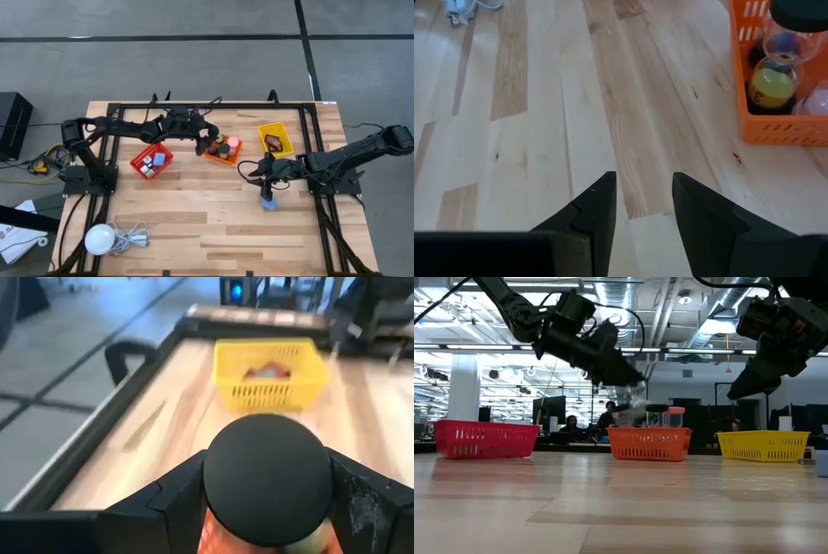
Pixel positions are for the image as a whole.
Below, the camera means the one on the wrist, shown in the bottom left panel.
How distant is the round black cylinder located at x=267, y=478 from the gripper fingertips in cm? Return JSON. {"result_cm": 2.5}
